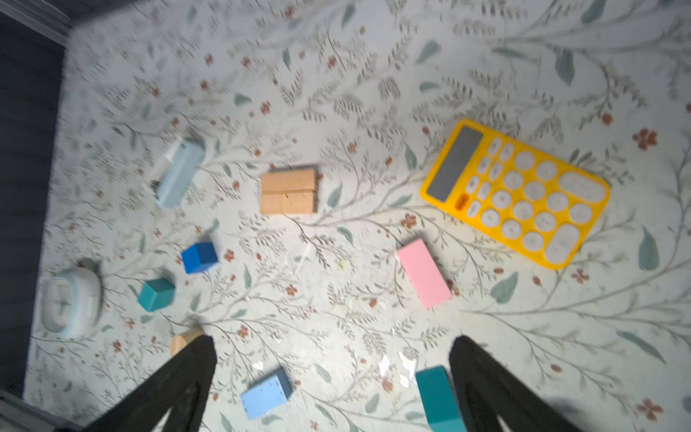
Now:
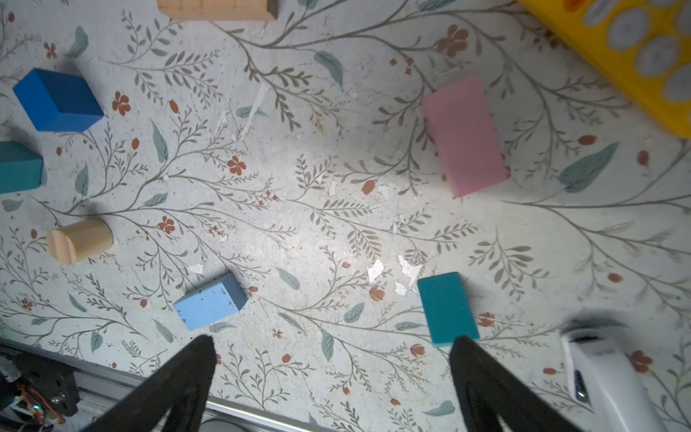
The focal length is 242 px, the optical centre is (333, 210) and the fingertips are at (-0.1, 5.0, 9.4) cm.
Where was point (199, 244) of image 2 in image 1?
[262, 346]
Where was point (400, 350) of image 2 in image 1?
out of view
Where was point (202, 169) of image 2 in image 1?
[270, 292]
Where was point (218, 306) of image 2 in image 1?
[272, 396]
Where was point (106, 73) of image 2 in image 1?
[224, 239]
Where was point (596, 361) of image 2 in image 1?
out of view
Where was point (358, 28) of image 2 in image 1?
[358, 216]
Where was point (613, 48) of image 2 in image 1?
[487, 226]
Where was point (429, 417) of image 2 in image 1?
out of view
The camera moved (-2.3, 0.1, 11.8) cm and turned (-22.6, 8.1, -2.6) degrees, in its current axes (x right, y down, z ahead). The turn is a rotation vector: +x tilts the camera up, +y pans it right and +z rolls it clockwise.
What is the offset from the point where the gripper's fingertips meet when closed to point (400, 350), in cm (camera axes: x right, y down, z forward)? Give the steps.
In image 1: out of view, so can't triangulate
Estimated depth ≈ 20.0 cm
Right of the camera ≈ 5.5 cm
Down from the camera ≈ 10.8 cm
Offset = (right, down, depth) - fingertips = (5.5, 10.8, 20.0) - (-0.1, 5.0, 9.4) = (5.6, 5.8, 10.6) cm
Between the fingers? no
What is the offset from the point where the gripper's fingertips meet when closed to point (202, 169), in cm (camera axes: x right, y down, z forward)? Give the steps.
In image 1: (270, 292)
Lens distortion: small
With the camera's turn undone = (270, 292) rotated by (22.6, -8.1, 2.6) degrees = (234, 191)
Shift in x = 234 - 202 = 32 px
Pixels from centre = 234 - 333 = -99 px
Depth = (focal length × move right - pixels from centre × move ahead) / shift = (242 × (-2.3) - (-99) × 11.8) / 32 = (-556.6 - (-1168.2)) / 32 = 611.6 / 32 = 19.1 cm
Right of the camera ≈ -10.2 cm
Down from the camera ≈ -3.1 cm
Offset = (right, down, depth) - fingertips = (-10.2, -3.1, 19.1) - (-0.1, 5.0, 9.4) = (-10.1, -8.1, 9.7) cm
Between the fingers? no
